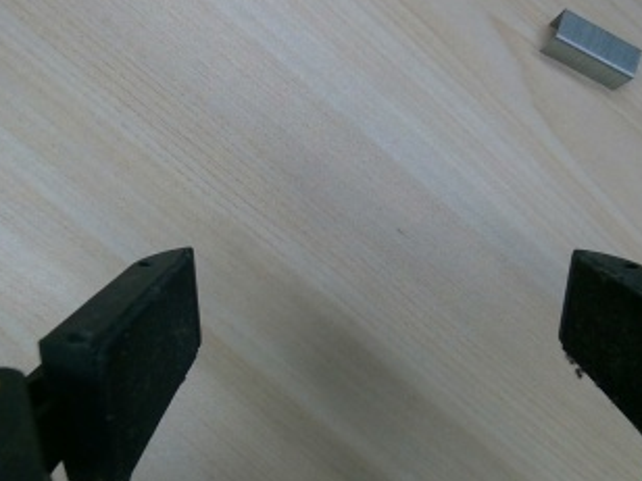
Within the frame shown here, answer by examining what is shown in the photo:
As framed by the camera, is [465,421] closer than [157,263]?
No

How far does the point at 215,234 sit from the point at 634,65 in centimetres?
16.1

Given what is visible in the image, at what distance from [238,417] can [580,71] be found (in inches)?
6.81

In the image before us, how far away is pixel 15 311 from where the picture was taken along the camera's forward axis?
0.433 feet

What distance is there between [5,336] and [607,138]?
211 mm

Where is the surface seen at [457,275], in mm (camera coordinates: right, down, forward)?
(46, 12, 151)

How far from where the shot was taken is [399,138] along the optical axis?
0.154 meters

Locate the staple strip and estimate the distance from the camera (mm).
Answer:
(590, 48), 159 mm

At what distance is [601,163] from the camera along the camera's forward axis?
0.537 feet

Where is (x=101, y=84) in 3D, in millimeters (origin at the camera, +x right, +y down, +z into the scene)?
(-68, -49, 143)

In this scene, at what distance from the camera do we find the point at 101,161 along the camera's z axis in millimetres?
140

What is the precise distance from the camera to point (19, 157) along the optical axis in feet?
0.451

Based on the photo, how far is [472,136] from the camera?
15.8 cm

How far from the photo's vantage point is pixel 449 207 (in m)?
0.153

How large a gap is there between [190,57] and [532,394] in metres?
0.159

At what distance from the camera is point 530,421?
5.81 inches

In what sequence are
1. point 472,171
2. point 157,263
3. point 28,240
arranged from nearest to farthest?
1. point 157,263
2. point 28,240
3. point 472,171

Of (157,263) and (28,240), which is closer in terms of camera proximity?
(157,263)
